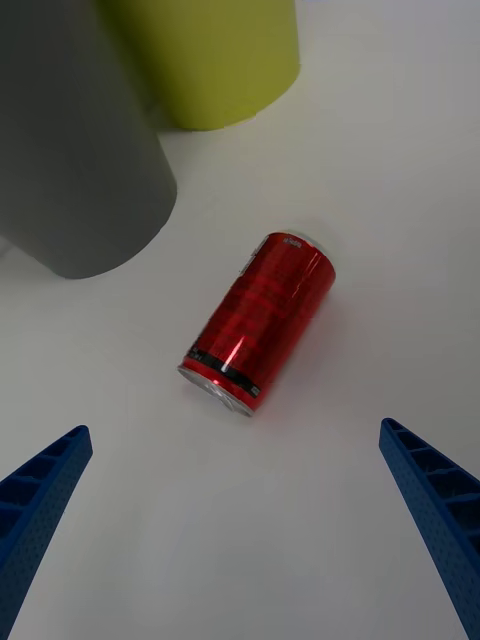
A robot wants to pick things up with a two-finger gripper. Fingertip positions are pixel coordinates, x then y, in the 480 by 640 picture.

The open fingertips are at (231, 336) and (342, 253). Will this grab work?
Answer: No

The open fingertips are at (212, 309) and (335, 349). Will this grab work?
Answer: Yes

